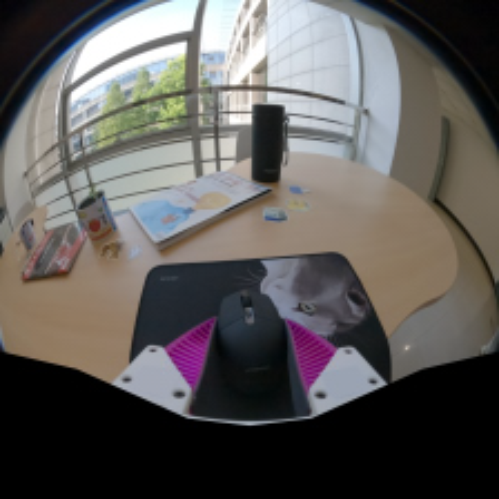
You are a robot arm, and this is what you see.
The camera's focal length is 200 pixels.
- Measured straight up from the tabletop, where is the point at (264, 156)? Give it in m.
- 0.072 m.
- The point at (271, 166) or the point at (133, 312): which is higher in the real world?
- The point at (271, 166).
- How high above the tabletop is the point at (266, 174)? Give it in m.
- 0.025 m.
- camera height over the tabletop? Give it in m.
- 0.199 m.
